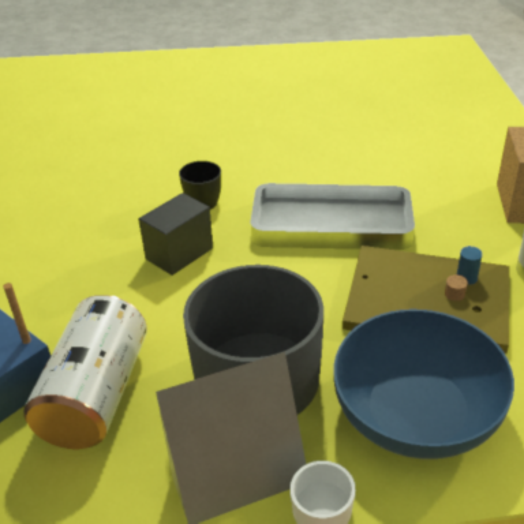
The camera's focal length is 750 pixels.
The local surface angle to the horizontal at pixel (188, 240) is 90 degrees.
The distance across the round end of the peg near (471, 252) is 22 mm.
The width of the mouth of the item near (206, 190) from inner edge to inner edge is 45 mm.
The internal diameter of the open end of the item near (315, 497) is 43 mm.
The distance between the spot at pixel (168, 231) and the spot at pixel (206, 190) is 110 mm.
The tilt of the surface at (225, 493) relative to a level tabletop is 65 degrees.
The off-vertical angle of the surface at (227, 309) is 2 degrees.
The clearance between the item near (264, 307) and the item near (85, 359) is 47 mm.
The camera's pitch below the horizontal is 40 degrees.
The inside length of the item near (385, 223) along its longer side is 164 mm.
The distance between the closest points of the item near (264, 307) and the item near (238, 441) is 12 mm.
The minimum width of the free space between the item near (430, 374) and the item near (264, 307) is 12 mm.
